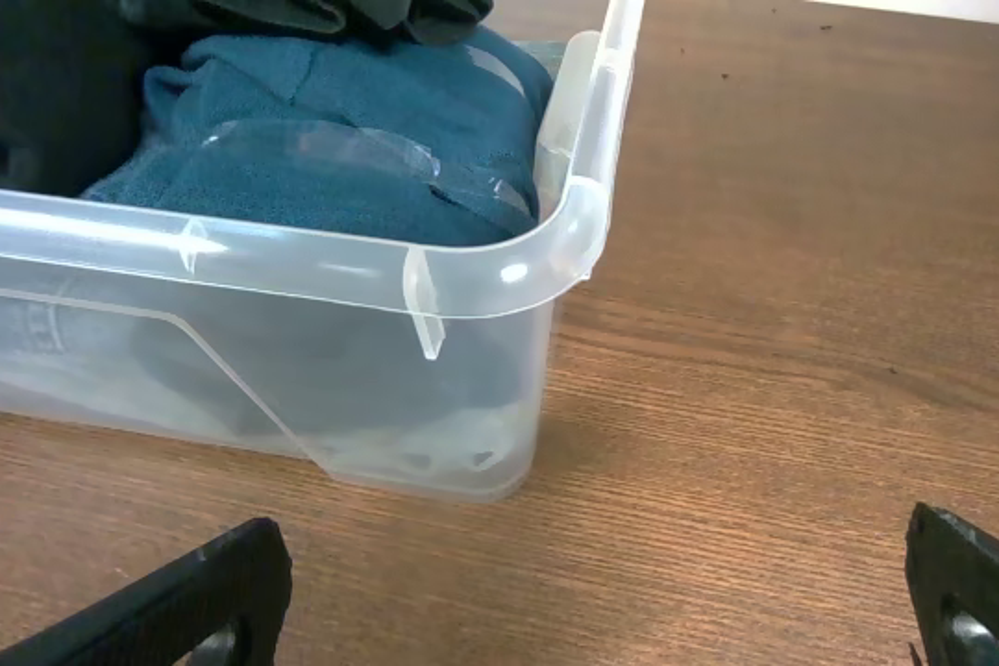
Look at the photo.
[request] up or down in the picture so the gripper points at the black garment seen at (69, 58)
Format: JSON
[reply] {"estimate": "up"}
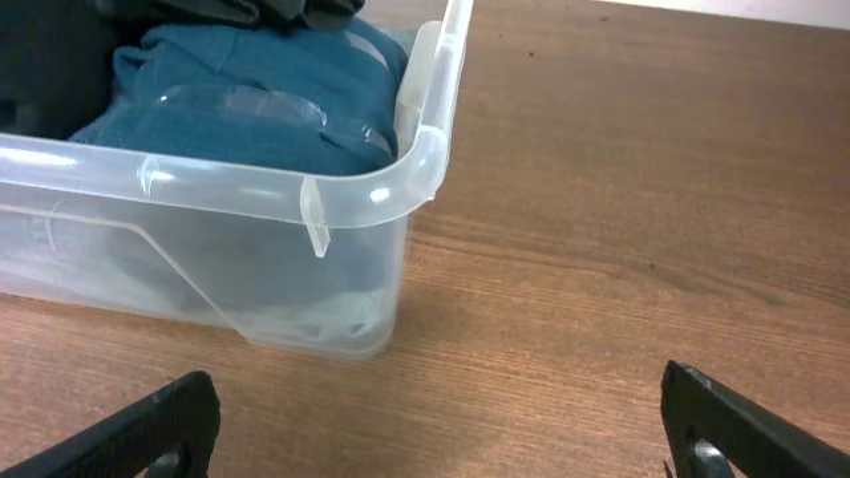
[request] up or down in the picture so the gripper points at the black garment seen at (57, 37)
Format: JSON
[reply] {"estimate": "up"}
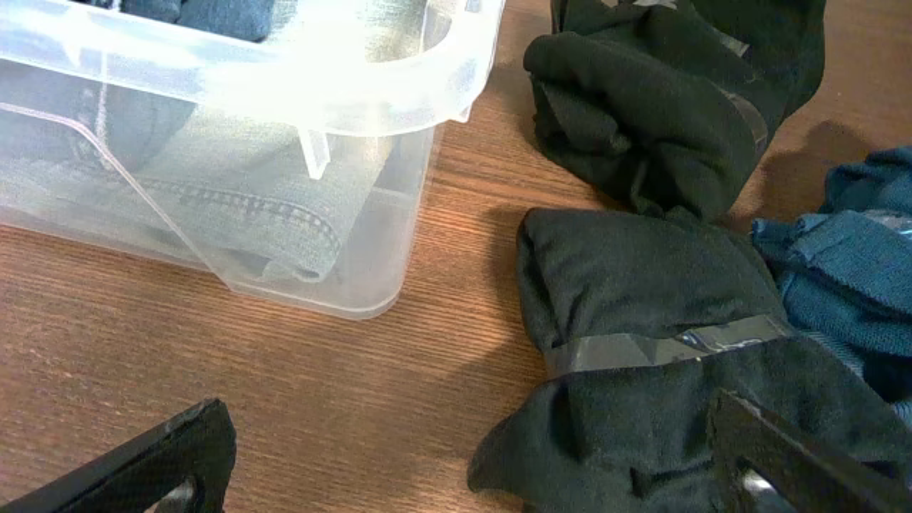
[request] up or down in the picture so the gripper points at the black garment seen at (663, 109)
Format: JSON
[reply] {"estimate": "up"}
